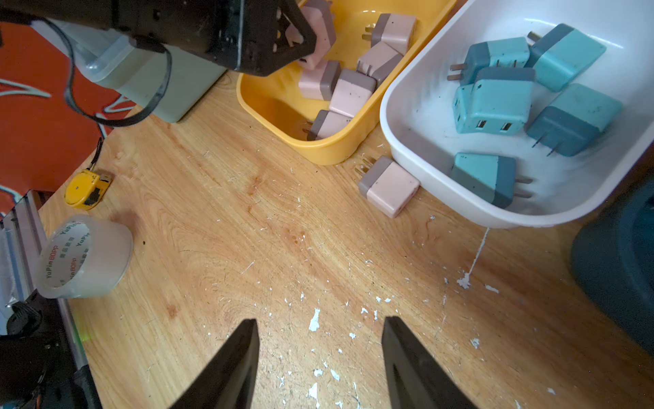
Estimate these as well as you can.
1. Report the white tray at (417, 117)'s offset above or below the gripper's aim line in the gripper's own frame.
Up: 5.0cm
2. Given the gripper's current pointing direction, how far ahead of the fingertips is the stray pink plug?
14.1cm
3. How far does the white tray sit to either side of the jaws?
Right: 10.8cm
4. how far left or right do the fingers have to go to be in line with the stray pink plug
Right: 6.6cm
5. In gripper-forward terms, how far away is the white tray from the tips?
20.8cm
